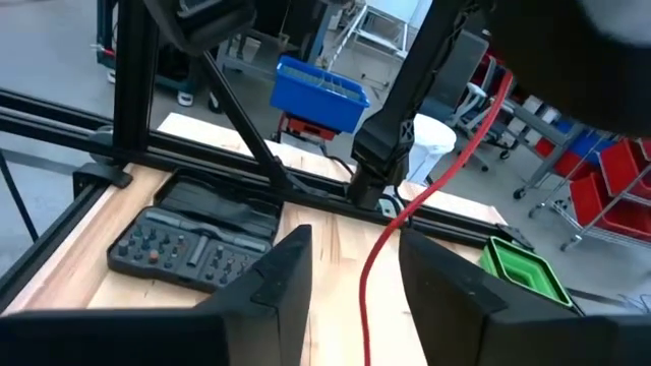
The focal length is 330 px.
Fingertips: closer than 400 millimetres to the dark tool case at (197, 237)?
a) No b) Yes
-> b) Yes
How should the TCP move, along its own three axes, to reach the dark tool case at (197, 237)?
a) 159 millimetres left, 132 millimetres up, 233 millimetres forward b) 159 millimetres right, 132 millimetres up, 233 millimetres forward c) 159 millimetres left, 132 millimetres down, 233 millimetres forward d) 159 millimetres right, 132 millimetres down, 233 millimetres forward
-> c) 159 millimetres left, 132 millimetres down, 233 millimetres forward
